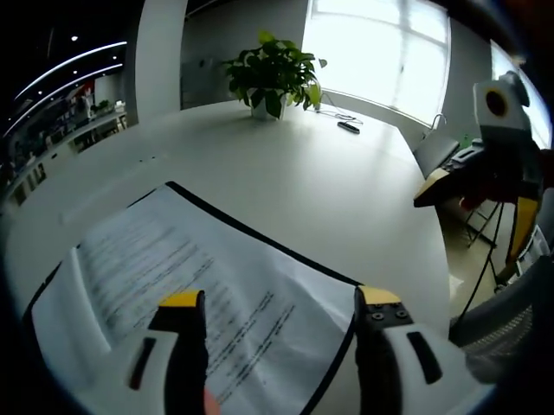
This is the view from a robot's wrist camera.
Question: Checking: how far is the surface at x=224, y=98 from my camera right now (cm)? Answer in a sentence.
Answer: The depth of the surface at x=224, y=98 is 242.9 cm.

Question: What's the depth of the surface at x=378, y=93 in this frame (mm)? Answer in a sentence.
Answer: Looking through the camera, the surface at x=378, y=93 is about 1582 mm away.

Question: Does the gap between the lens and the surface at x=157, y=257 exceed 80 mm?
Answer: yes

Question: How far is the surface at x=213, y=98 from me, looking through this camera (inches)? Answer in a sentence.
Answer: The distance from the camera to the surface at x=213, y=98 is 98.7 in.

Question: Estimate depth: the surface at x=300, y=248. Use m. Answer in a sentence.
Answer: Seen from the camera, the surface at x=300, y=248 lies at a depth of 0.190 m.

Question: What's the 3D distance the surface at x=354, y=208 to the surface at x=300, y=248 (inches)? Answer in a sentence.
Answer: A string stretched from the surface at x=354, y=208 to the surface at x=300, y=248 would measure 4.6 in.

